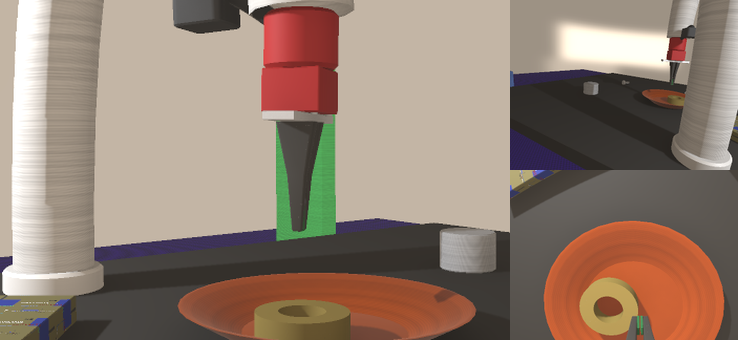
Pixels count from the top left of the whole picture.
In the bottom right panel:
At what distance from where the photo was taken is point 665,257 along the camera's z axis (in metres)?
0.21

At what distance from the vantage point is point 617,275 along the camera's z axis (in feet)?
0.72

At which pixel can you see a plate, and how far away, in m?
[658, 286], 0.218 m

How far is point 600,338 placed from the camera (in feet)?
0.77

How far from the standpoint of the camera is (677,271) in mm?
209

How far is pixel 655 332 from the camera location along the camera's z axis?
8.89 inches

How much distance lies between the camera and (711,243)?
209mm

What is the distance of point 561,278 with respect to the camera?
0.21 metres
